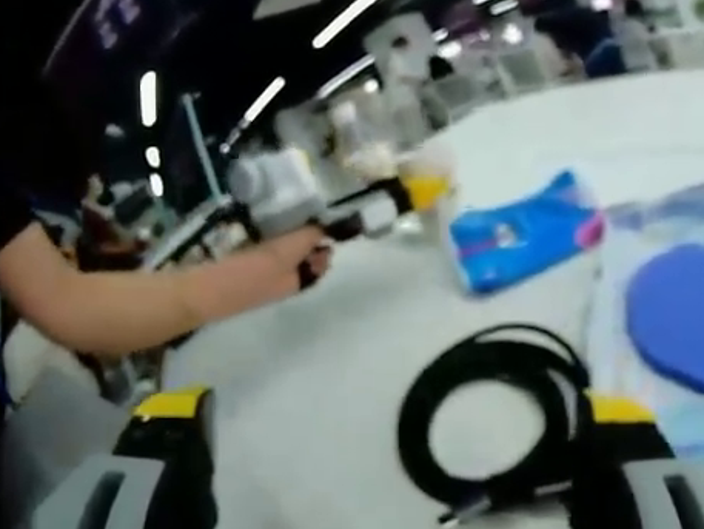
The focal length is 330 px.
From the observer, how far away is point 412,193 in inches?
11.63

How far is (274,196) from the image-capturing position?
27.4cm

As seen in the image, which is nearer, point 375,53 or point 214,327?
point 214,327

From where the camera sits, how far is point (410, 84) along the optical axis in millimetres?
3002

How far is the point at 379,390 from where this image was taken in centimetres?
21.3

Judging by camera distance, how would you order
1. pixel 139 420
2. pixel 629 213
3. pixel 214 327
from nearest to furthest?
pixel 139 420 < pixel 629 213 < pixel 214 327

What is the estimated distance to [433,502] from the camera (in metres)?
0.13

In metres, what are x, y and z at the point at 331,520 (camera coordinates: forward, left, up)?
(0.141, 0.016, -0.142)

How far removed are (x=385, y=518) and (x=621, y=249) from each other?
0.734ft

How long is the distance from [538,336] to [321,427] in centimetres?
15.7

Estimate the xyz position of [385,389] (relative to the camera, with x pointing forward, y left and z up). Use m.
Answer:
(0.211, -0.022, -0.085)

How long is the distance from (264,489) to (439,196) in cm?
29.7

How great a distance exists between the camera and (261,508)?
167 mm

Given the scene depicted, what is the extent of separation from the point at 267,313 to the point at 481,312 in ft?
0.96

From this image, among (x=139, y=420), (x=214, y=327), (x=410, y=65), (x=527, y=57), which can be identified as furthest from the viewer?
(x=410, y=65)

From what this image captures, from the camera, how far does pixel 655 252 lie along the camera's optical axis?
14.8 cm

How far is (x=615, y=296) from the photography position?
0.495 feet

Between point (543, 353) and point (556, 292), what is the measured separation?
0.06 m

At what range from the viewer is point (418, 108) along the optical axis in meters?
3.08

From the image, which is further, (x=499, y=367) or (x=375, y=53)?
(x=375, y=53)

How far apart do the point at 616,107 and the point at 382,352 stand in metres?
0.60

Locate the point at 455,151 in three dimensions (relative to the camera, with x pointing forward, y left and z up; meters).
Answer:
(0.637, -0.214, 0.237)

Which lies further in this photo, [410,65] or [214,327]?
[410,65]
